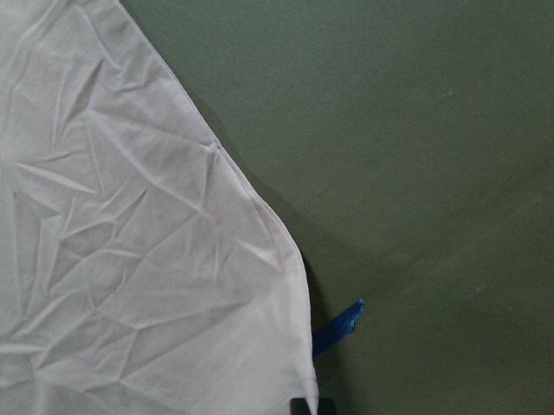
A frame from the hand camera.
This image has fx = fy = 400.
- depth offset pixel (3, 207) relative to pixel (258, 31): 34 mm.
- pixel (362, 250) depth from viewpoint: 194 mm.
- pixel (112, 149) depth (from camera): 219 mm.
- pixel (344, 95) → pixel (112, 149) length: 127 mm.
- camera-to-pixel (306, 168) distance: 198 mm.
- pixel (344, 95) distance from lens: 193 mm.
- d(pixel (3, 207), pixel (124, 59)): 113 mm.
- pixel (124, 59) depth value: 216 mm.
